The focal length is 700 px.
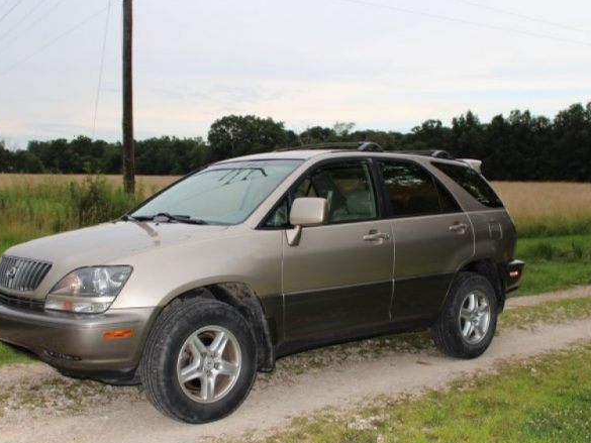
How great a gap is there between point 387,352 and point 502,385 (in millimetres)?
1436

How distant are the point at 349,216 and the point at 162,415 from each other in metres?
2.16

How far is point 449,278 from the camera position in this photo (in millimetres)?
6443

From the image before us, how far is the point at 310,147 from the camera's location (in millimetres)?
6420

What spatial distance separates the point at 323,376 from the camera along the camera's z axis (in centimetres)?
609

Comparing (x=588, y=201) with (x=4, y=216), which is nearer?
(x=4, y=216)

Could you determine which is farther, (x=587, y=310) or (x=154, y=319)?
(x=587, y=310)

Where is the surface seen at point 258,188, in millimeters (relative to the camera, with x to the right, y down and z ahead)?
(-296, -263, 5520)

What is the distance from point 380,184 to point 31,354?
123 inches

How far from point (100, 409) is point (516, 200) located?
24840mm

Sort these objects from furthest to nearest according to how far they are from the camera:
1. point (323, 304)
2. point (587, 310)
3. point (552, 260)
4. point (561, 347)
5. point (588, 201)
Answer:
point (588, 201) > point (552, 260) > point (587, 310) > point (561, 347) > point (323, 304)

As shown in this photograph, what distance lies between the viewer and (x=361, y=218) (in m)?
5.83

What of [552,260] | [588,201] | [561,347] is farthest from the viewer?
[588,201]

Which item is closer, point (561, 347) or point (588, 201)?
point (561, 347)

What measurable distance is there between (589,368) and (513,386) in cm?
108

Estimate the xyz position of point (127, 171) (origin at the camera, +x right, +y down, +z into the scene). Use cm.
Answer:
(-411, -124, 1705)

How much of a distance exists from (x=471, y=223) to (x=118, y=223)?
328cm

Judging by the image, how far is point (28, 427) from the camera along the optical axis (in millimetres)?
4715

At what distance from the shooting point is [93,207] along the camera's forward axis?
1603 centimetres

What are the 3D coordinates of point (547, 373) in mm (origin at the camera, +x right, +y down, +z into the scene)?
(2207, 1340, 6179)

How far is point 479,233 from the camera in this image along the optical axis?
6.77 meters

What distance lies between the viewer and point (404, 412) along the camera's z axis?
507 centimetres

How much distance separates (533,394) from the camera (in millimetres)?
5516
